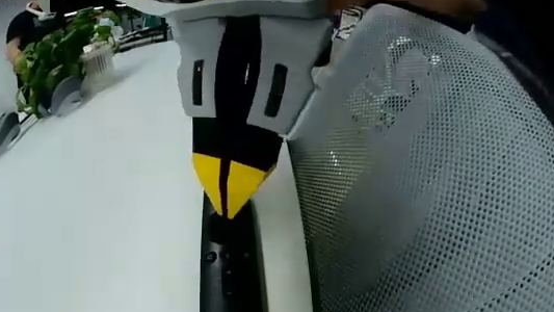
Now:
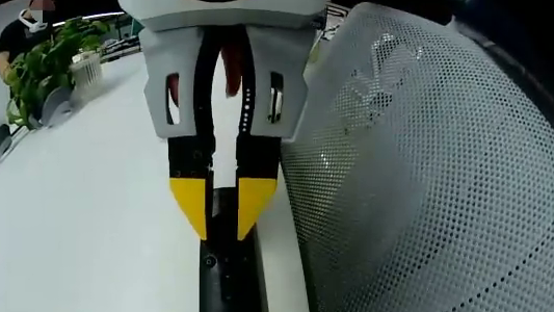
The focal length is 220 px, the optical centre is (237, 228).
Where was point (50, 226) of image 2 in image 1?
[56, 216]
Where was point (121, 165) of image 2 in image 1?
[129, 157]
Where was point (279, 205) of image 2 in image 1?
[286, 204]
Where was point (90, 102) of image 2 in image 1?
[100, 92]
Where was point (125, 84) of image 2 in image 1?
[135, 75]
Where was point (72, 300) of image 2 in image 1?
[75, 291]
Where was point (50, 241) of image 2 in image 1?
[55, 231]
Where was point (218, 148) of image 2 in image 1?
hidden
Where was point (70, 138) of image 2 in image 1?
[78, 128]
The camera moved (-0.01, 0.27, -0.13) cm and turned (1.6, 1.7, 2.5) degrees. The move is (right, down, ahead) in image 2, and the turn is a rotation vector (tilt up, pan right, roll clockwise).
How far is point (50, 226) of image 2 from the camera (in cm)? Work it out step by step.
Same point in image 1: (56, 216)
Lens distortion: too large to triangulate
Depth by eye ≈ 17.5 cm
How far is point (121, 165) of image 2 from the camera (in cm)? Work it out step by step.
Same point in image 1: (129, 157)
Lens distortion: too large to triangulate
Depth by eye ≈ 22.6 cm
